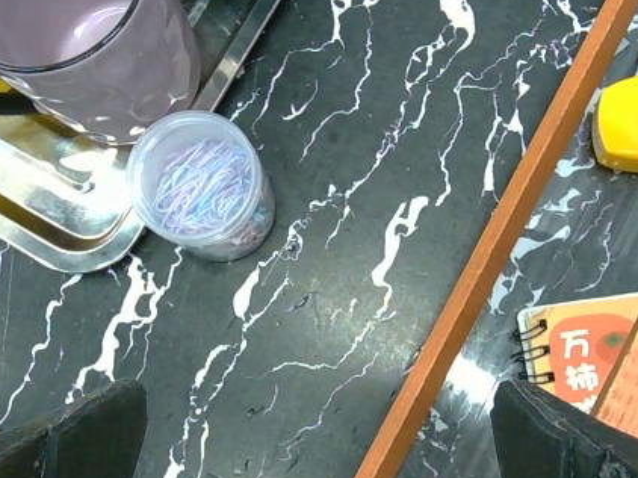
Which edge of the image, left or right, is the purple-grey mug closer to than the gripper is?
left
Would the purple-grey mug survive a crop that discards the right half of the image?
yes
